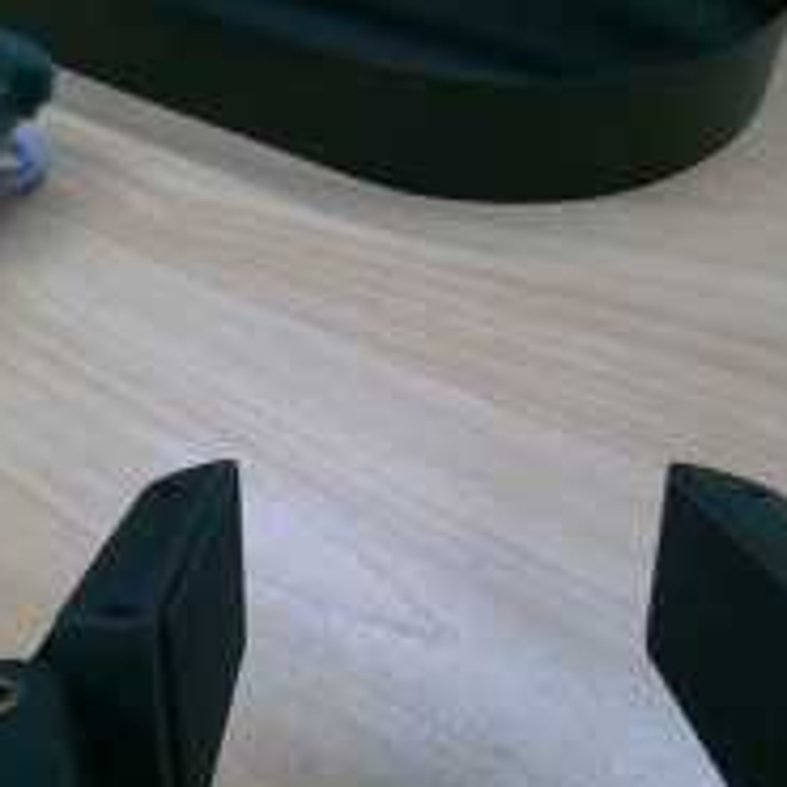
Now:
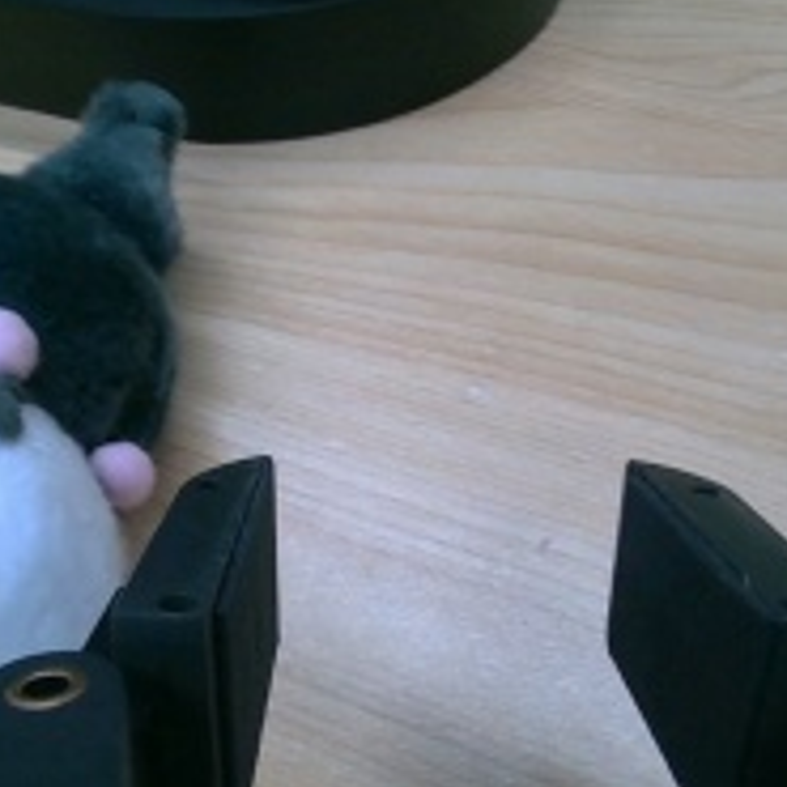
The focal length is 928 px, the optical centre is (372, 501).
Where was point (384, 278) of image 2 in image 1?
[592, 362]
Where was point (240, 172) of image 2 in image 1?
[444, 229]
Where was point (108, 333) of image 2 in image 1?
moved
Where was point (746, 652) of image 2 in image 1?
on the gripper
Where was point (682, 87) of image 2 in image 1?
out of view
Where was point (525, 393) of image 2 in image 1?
hidden
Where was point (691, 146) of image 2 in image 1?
out of view
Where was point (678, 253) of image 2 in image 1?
out of view
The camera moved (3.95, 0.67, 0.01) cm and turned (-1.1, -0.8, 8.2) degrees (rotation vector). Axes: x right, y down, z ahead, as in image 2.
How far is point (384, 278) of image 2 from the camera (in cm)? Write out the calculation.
Match in image 1: (592, 362)
Lens distortion: small
Corrected for the turn = (592, 362) rotated by (1.1, 0.8, -8.2) degrees = (583, 312)
Disparity in x = 583 - 384 = 199 px
Pixels from centre = 583 - 372 = 211 px
Depth = (focal length * move right - pixels from centre * move ahead) / disparity = (928 * 3.95 - 211 * 0.01) / 199 = (3665.6 - 2.11) / 199 = 3663.49 / 199 = 18.4 cm
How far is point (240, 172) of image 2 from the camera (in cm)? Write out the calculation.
Match in image 1: (444, 229)
Lens distortion: small
Corrected for the turn = (444, 229) rotated by (1.1, 0.8, -8.2) degrees = (416, 201)
Disparity in x = 416 - 240 = 176 px
Pixels from centre = 416 - 372 = 44 px
Depth = (focal length * move right - pixels from centre * move ahead) / disparity = (928 * 3.95 - 44 * 0.01) / 176 = (3665.6 - 0.44) / 176 = 3665.16 / 176 = 20.8 cm
